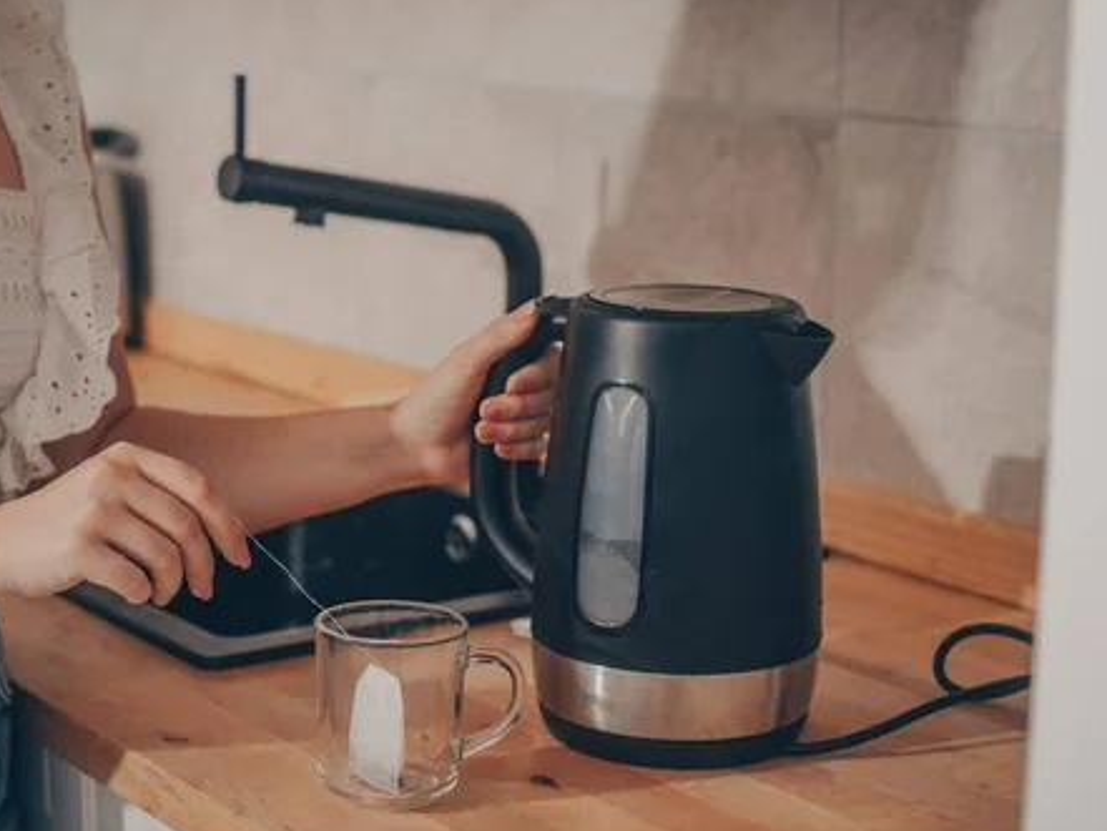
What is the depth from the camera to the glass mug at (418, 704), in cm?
107.2
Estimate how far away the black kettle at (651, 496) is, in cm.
108.7
